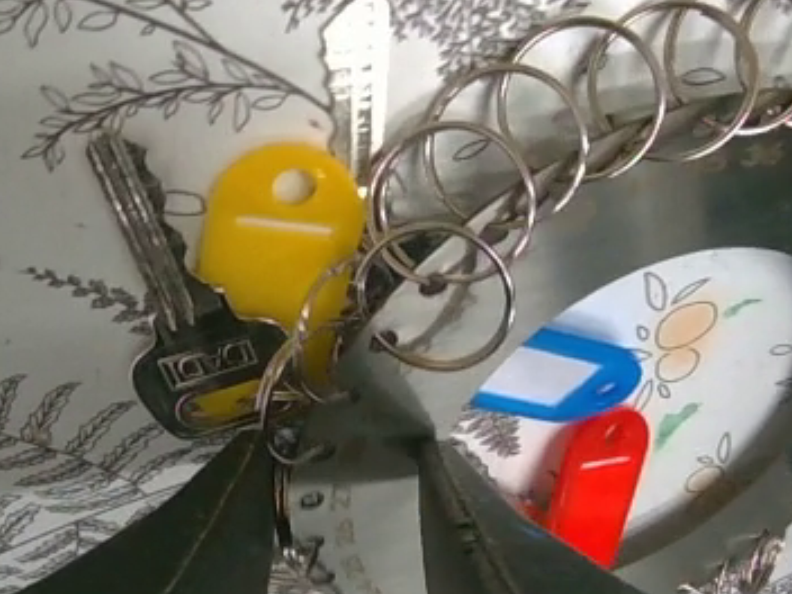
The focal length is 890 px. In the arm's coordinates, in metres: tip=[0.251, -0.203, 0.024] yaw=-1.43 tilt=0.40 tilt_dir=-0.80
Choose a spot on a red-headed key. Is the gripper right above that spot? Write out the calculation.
Red-headed key: pixel (608, 446)
Spot straight below the gripper: (345, 454)
Error right in the picture ≈ 0.055 m
Error up in the picture ≈ -0.016 m
Picture right, in the arm's axes = (cos(yaw), sin(yaw)) = (cos(-1.43), sin(-1.43)) = (0.140, -0.990)
Picture up, in the arm's axes = (-sin(yaw), cos(yaw)) = (0.990, 0.140)
Move = error right × picture right + error up × picture up = 0.055 × (0.140, -0.990) + (-0.016) × (0.990, 0.140) = (-0.008, -0.057) m
Goal = tip + move = (0.251, -0.203) + (-0.008, -0.057) = (0.243, -0.260) m
Length of the move = √((-0.008)² + (-0.057)²) = 0.058 m
Lined up (within 0.02 m)? 0.058 ≥ 0.02, so no
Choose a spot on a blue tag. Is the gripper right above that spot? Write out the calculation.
Blue tag: pixel (613, 383)
Spot straight below the gripper: (345, 454)
Error right in the picture ≈ 0.054 m
Error up in the picture ≈ -0.002 m
Picture right, in the arm's axes = (cos(yaw), sin(yaw)) = (cos(-1.43), sin(-1.43)) = (0.140, -0.990)
Picture up, in the arm's axes = (-sin(yaw), cos(yaw)) = (0.990, 0.140)
Move = error right × picture right + error up × picture up = 0.054 × (0.140, -0.990) + (-0.002) × (0.990, 0.140) = (0.006, -0.054) m
Goal = tip + move = (0.251, -0.203) + (0.006, -0.054) = (0.257, -0.257) m
Length of the move = √(0.006² + (-0.054)²) = 0.054 m
Lined up (within 0.02 m)? 0.054 ≥ 0.02, so no
